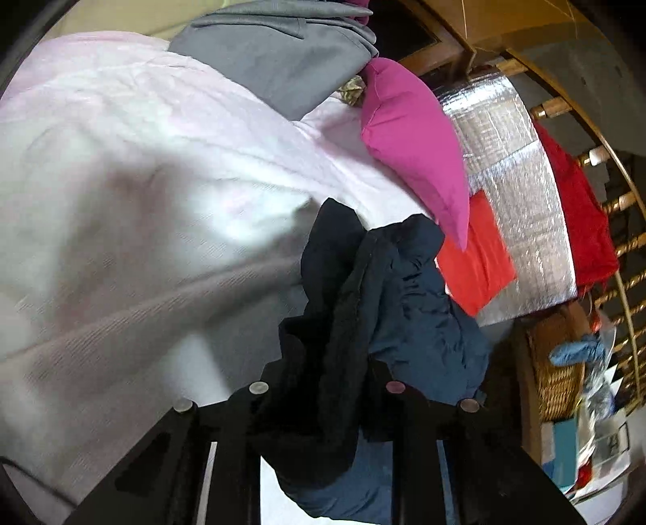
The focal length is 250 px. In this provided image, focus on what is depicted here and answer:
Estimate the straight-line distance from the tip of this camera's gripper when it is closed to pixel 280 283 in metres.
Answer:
0.060

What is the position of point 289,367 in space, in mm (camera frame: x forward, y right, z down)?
(91, -13, 35)

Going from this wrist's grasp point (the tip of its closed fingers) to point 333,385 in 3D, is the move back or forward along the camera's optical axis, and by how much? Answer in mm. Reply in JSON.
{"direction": "back", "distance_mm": 38}

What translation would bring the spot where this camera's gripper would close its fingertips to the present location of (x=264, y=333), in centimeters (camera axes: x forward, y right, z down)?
(2.1, -3.7, 0.1)

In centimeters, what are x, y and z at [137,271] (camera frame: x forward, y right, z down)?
(10.2, -9.5, -0.3)

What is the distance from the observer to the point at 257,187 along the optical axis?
0.190 meters

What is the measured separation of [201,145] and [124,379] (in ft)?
0.575

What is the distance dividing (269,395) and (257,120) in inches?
10.64

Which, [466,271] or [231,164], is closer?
[231,164]

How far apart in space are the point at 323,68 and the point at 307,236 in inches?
11.75

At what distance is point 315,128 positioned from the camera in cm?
35.4

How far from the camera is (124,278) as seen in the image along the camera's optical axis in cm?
9.6

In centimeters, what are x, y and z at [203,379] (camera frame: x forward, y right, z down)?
(11.1, -6.2, 5.3)

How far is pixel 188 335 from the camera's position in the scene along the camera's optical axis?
4.47 inches

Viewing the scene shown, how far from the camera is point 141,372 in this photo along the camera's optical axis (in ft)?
0.287

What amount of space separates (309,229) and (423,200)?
13.15 inches

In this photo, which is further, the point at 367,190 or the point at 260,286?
the point at 367,190

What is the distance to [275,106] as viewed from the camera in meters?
0.275

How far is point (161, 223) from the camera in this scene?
119mm

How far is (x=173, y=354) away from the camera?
0.104m

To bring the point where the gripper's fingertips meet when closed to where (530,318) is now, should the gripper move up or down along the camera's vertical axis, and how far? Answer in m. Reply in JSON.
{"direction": "down", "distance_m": 0.151}

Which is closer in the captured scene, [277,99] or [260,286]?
[260,286]

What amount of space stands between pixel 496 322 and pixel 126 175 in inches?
51.33

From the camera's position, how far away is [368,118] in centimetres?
33.7

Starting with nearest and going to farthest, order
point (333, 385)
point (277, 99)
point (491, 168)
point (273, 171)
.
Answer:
point (333, 385)
point (273, 171)
point (277, 99)
point (491, 168)

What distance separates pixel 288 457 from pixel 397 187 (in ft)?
1.517

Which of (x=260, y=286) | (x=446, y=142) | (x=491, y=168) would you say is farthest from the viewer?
(x=491, y=168)
